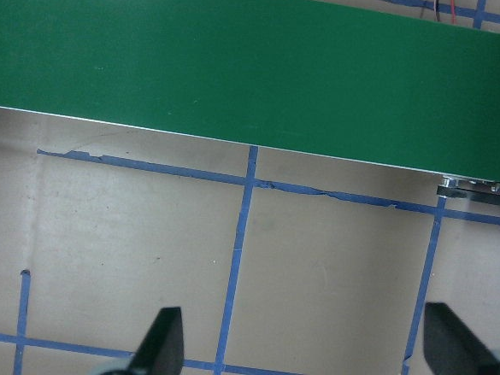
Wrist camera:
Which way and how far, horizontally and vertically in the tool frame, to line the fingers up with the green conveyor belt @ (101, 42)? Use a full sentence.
Aligning the claw with the green conveyor belt @ (101, 42) in the tool frame takes 179 millimeters to the left and 157 millimeters up.

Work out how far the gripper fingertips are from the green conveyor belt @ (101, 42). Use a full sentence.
The Euclidean distance from the gripper fingertips to the green conveyor belt @ (101, 42) is 342 millimeters.

